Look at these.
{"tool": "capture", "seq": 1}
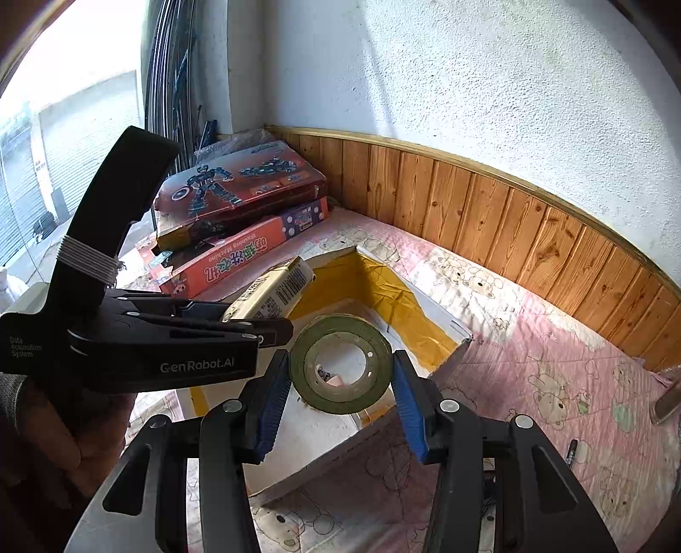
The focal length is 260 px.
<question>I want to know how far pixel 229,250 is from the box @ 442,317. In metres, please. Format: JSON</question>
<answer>{"value_m": 0.430}</answer>
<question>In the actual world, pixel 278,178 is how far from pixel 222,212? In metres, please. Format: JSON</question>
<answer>{"value_m": 0.182}</answer>
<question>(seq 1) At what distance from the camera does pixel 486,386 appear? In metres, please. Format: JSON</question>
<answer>{"value_m": 0.342}</answer>
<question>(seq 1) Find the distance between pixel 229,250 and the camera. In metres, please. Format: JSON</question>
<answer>{"value_m": 0.512}</answer>
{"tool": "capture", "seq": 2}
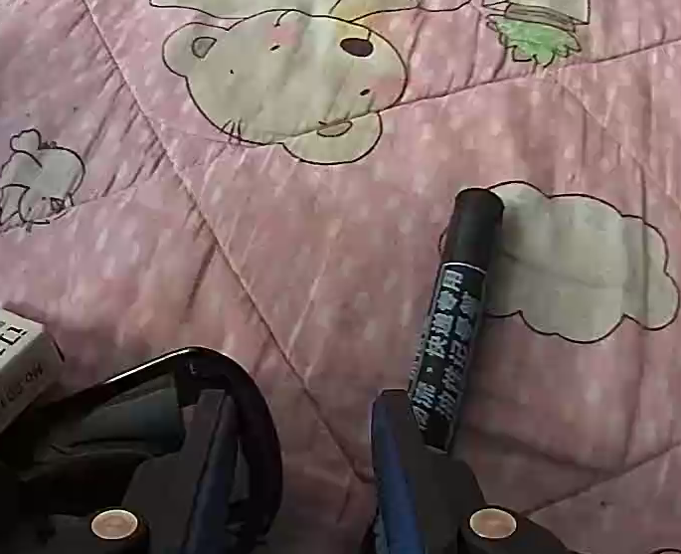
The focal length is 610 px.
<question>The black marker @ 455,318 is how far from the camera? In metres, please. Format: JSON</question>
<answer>{"value_m": 0.140}</answer>
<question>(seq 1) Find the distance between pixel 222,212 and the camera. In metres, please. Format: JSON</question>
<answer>{"value_m": 0.540}</answer>
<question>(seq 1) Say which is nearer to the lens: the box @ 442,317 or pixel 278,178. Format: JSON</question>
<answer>{"value": "box @ 442,317"}</answer>
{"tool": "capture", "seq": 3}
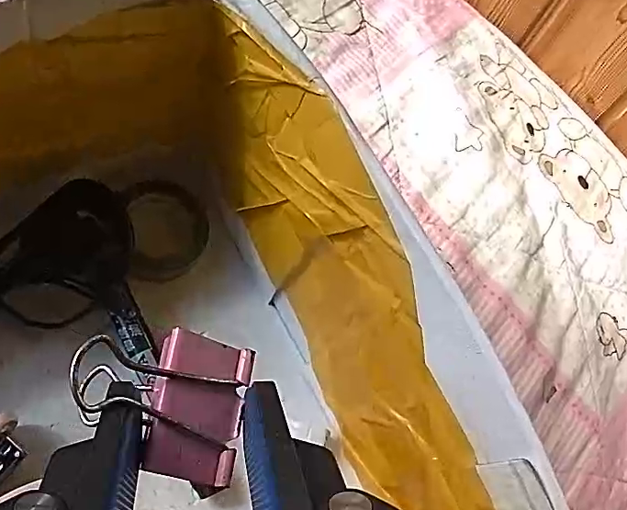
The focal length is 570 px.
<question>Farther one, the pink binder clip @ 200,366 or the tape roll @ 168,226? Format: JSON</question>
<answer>{"value": "tape roll"}</answer>
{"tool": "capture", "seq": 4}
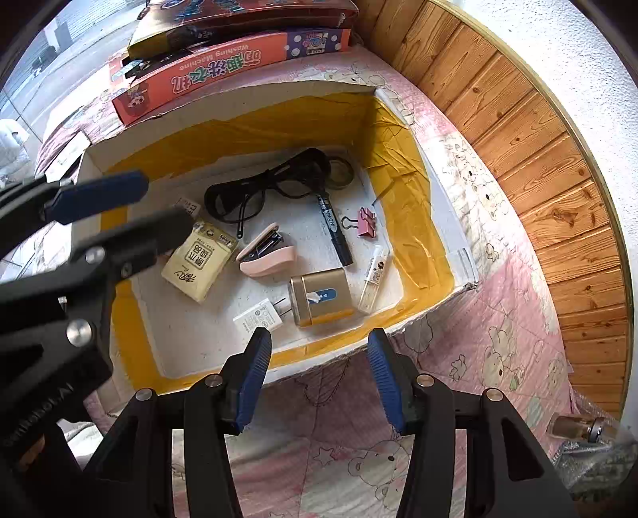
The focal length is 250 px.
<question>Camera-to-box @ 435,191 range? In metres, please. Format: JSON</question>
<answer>{"value_m": 0.195}</answer>
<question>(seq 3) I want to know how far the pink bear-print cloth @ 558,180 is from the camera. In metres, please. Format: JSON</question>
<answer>{"value_m": 0.375}</answer>
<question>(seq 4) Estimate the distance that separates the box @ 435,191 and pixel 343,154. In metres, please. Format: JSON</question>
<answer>{"value_m": 0.152}</answer>
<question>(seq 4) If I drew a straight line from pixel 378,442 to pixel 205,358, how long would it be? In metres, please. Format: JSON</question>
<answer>{"value_m": 0.231}</answer>
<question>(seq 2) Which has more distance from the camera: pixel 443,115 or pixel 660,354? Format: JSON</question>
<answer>{"value": "pixel 443,115"}</answer>
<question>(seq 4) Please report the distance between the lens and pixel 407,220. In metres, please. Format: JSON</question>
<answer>{"value_m": 0.248}</answer>
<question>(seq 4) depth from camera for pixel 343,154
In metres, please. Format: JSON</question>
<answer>{"value_m": 0.300}</answer>
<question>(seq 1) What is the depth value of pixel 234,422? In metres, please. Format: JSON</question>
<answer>{"value_m": 0.067}</answer>
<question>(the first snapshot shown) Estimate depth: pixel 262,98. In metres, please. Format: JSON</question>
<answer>{"value_m": 0.725}</answer>
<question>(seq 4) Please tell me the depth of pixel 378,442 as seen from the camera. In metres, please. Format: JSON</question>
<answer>{"value_m": 0.246}</answer>
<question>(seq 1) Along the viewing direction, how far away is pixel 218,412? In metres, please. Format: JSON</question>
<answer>{"value_m": 0.070}</answer>
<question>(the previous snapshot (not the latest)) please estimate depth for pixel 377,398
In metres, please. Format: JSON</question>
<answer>{"value_m": 0.208}</answer>
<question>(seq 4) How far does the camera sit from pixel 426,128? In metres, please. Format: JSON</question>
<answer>{"value_m": 0.367}</answer>
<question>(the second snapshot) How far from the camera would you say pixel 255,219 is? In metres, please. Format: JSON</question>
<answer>{"value_m": 0.167}</answer>
